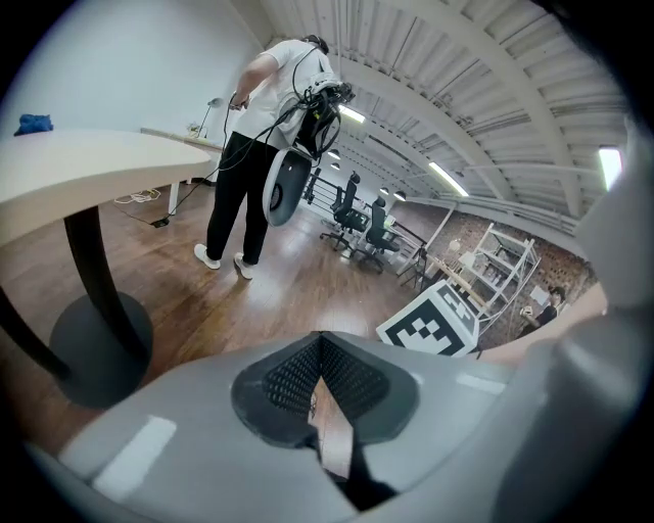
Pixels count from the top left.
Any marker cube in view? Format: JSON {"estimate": true}
